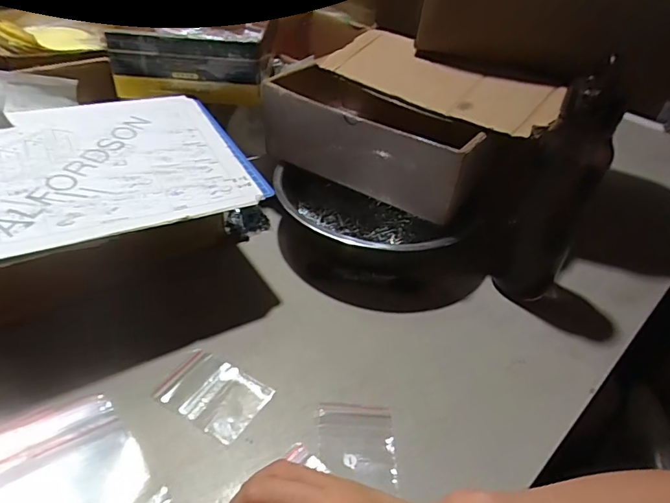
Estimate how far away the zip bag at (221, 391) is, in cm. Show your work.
Endpoints: (174, 369), (253, 419)
True span: about 7.9 cm
Apparent span = sqrt((253 - 174)^2 + (419 - 369)^2) = 93 px
Focal length: about 470 px
Depth = focal length * true span / apparent span = 470 * 7.9 / 93 = 39.9 cm
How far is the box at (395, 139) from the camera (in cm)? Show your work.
Endpoints: (266, 143), (564, 88)
True span: about 36.2 cm
Apparent span = sqrt((564 - 266)^2 + (143 - 88)^2) = 303 px
Depth = focal length * true span / apparent span = 470 * 36.2 / 303 = 56.2 cm
